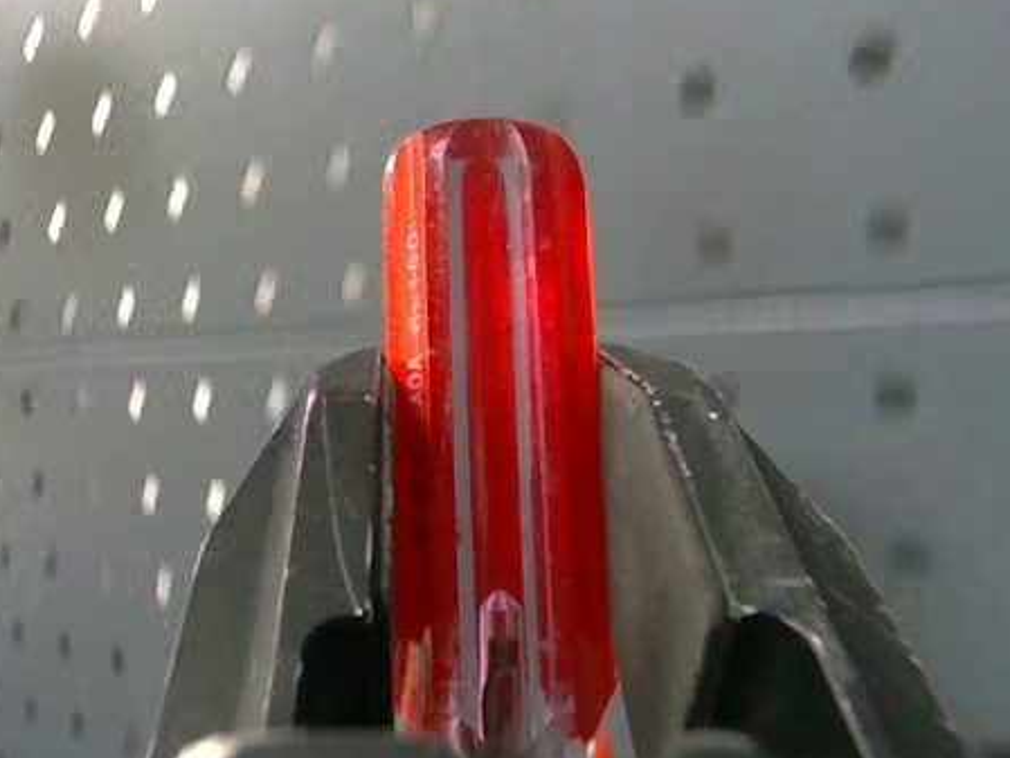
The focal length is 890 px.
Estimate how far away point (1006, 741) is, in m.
0.123
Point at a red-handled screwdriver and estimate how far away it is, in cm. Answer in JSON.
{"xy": [487, 325], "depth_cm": 9.2}
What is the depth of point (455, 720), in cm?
8.5
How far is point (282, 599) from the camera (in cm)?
6.2
